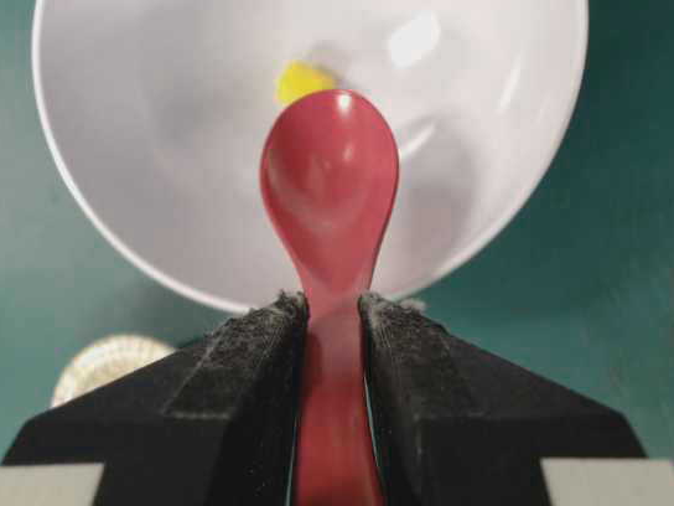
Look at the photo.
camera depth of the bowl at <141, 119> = 0.25 m
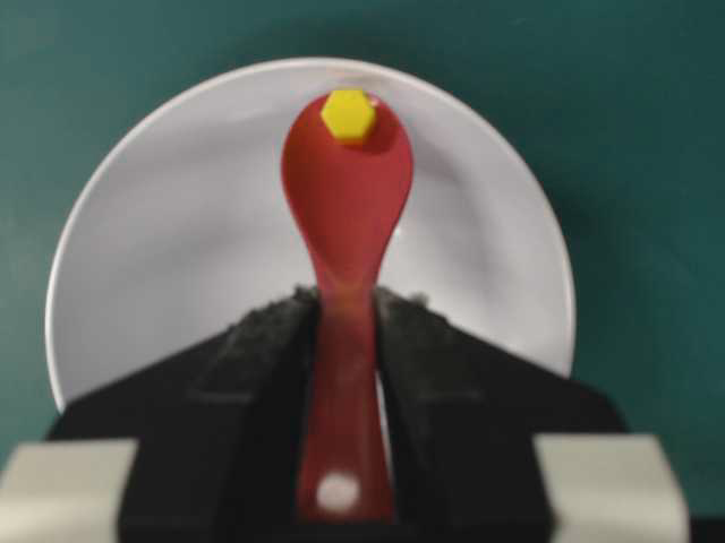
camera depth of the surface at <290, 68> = 0.23 m
